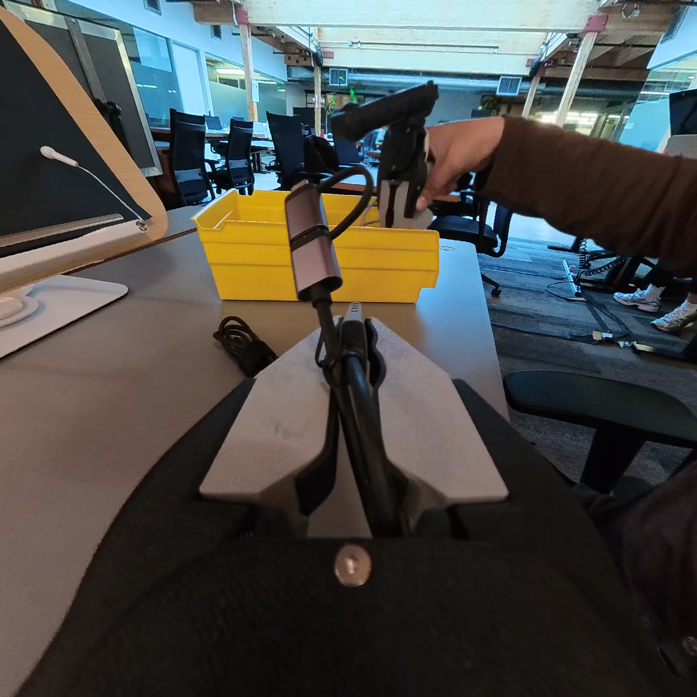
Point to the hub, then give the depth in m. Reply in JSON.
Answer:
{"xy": [316, 263], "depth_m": 0.102}

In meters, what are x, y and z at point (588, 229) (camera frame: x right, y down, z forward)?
(0.297, -0.147, 0.375)

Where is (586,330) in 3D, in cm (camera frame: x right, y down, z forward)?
(156.9, -12.2, 199.6)

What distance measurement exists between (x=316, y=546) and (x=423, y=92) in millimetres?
433

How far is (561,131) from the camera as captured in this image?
350mm

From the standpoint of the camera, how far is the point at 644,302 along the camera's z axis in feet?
7.387

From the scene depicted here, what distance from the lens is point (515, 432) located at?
0.251 feet

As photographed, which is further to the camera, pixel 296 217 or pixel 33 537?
pixel 33 537

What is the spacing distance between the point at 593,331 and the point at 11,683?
255.8 cm

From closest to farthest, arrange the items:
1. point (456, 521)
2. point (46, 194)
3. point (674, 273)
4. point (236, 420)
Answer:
point (456, 521) < point (236, 420) < point (46, 194) < point (674, 273)

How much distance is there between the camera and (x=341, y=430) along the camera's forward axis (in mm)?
235

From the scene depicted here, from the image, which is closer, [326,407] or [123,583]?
[123,583]

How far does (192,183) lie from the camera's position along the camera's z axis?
2.615 metres

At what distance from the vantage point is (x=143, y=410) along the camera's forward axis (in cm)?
24.9

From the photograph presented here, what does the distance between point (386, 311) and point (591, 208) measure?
0.266 metres

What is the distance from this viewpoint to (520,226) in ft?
14.547

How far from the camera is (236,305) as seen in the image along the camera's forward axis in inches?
15.79

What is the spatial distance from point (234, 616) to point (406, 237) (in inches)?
14.73
